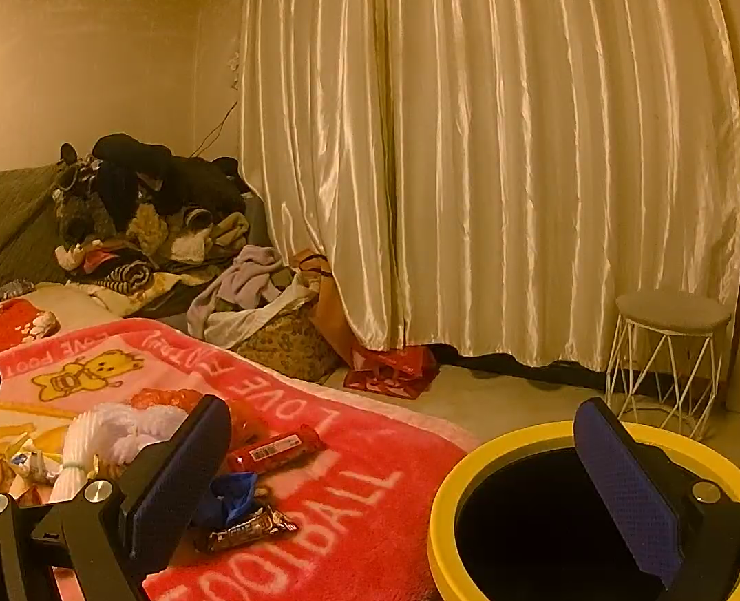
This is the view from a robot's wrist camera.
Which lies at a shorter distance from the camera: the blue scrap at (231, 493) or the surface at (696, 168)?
Closer: the blue scrap at (231, 493)
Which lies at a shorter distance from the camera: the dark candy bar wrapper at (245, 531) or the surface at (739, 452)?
Closer: the dark candy bar wrapper at (245, 531)
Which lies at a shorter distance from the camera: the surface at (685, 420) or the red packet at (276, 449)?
Closer: the red packet at (276, 449)
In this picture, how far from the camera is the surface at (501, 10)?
I'd say 115.8 centimetres.
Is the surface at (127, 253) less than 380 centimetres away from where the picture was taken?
Yes.
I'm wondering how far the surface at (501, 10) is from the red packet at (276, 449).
That's roughly 148.2 centimetres.
